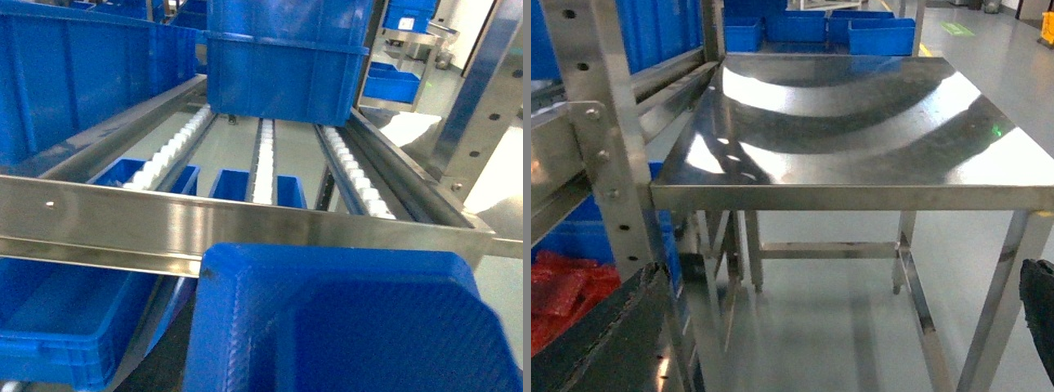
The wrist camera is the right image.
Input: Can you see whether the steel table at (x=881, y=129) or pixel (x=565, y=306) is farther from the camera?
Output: Pixel (x=565, y=306), by depth.
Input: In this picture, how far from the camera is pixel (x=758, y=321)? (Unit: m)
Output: Maybe 1.374 m.
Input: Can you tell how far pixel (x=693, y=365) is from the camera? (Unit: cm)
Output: I'd say 79.5 cm.
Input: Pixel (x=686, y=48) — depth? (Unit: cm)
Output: Roughly 104.0 cm.
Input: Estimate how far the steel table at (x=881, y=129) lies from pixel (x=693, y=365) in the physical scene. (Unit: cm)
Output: It's about 53.1 cm.
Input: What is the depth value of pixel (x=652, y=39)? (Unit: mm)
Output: Depth: 830 mm.
